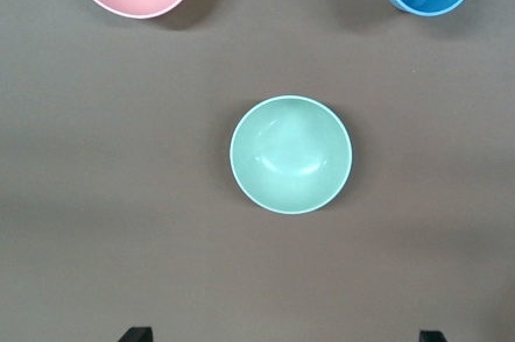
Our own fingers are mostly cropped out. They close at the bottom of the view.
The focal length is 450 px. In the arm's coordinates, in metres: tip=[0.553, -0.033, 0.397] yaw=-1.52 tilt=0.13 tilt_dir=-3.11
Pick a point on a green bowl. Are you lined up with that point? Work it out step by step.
Green bowl: pixel (289, 151)
Going straight down, the gripper lands at: (308, 147)
Offset right in the picture: about -0.022 m
Offset up in the picture: about -0.006 m
Picture right, in the arm's axes = (cos(yaw), sin(yaw)) = (cos(-1.52), sin(-1.52)) = (0.051, -0.999)
Picture up, in the arm's axes = (-sin(yaw), cos(yaw)) = (0.999, 0.051)
Move = offset right * picture right + offset up * picture up = -0.022 * (0.051, -0.999) + (-0.006) * (0.999, 0.051) = (-0.007, 0.022) m
Target = tip + move = (0.553, -0.033) + (-0.007, 0.022) = (0.546, -0.011) m
Distance to move = sqrt((-0.007)^2 + 0.022^2) = 0.023 m
Lined up (within 0.02 m)? 0.023 >= 0.02, so no
